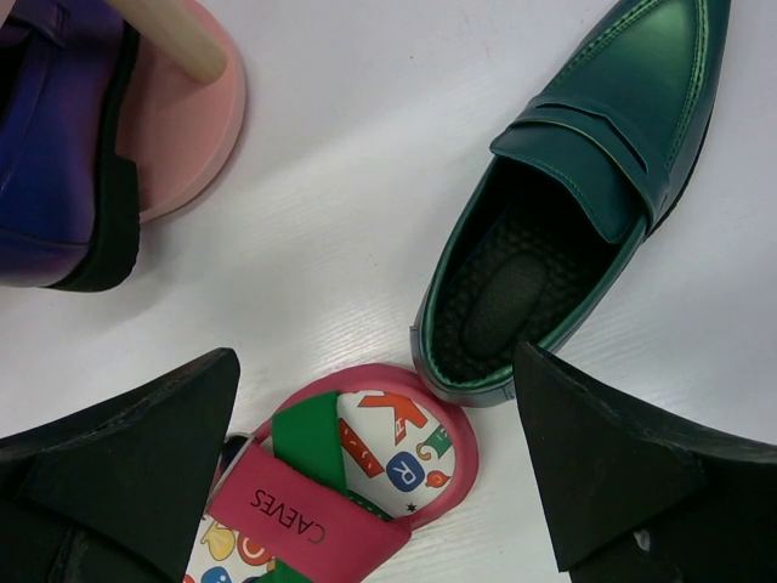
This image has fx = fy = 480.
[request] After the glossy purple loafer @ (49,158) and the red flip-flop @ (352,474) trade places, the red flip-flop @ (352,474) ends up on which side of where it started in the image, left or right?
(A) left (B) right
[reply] A
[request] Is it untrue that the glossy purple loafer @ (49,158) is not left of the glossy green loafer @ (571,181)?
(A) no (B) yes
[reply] B
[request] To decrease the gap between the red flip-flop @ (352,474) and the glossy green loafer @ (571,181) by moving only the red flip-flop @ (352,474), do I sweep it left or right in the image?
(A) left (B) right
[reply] B
